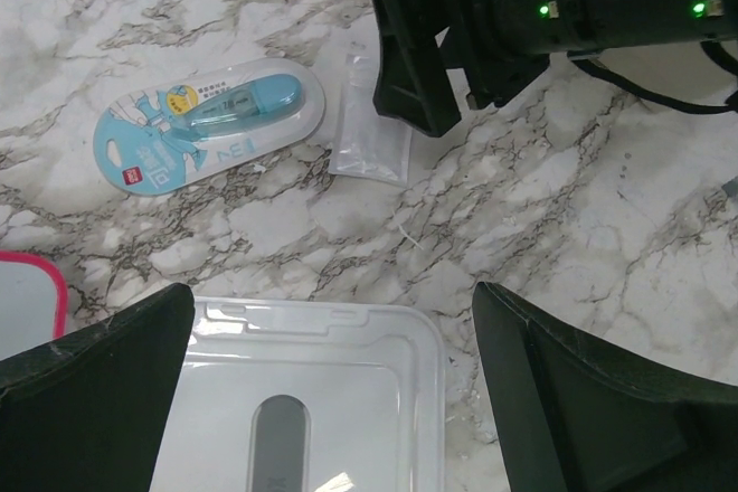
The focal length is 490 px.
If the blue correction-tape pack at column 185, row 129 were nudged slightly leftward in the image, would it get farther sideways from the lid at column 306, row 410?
yes
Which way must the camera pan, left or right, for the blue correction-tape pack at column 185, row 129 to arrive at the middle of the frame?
left
